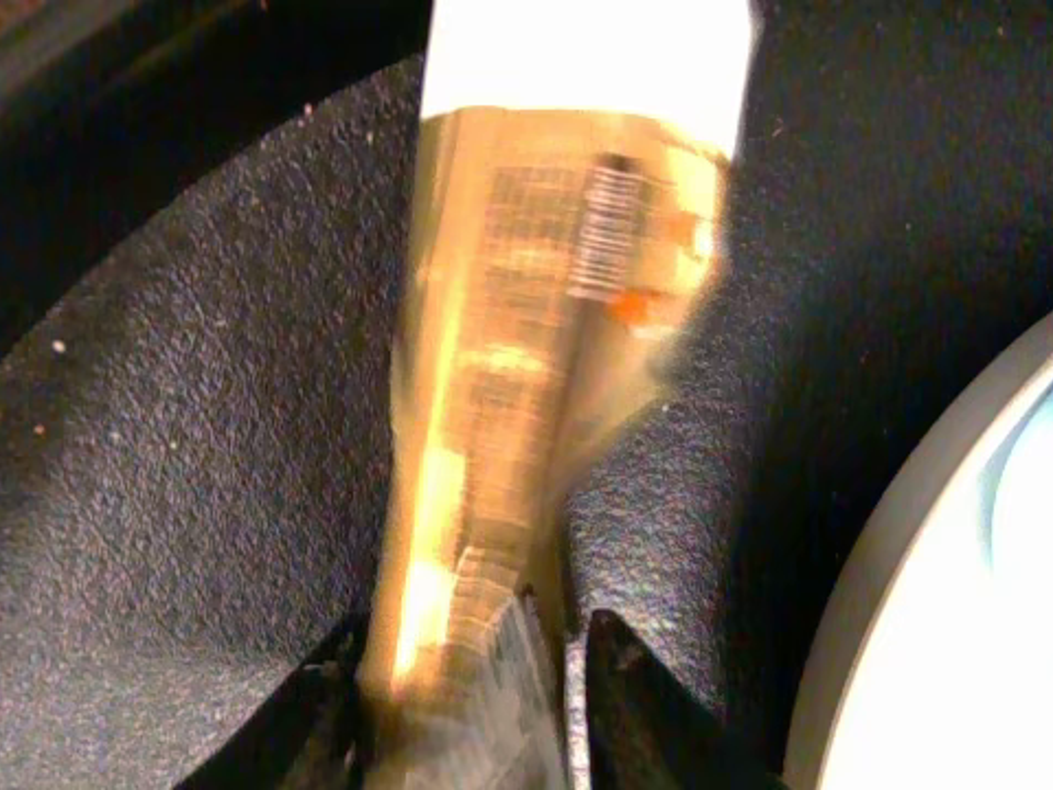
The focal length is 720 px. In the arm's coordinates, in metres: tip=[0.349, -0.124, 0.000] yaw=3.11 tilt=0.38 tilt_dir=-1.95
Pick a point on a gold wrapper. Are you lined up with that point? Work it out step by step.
Gold wrapper: at (564, 205)
Where the gripper would land: (478, 648)
Gap right in the picture ≈ 0.008 m
Gap up in the picture ≈ 0.056 m
Picture right, in the arm's axes = (cos(yaw), sin(yaw)) = (cos(3.11), sin(3.11)) = (-1.000, 0.032)
Picture up, in the arm's axes = (-sin(yaw), cos(yaw)) = (-0.032, -1.000)
Move = gap right · picture right + gap up · picture up = 0.008 · (-1.000, 0.032) + 0.056 · (-0.032, -1.000) = (-0.010, -0.056) m
New position = tip + move = (0.349, -0.124) + (-0.010, -0.056) = (0.339, -0.180) m
Distance to move = √((-0.010)² + (-0.056)²) = 0.057 m
Lined up (within 0.02 m)? 0.057 ≥ 0.02, so no
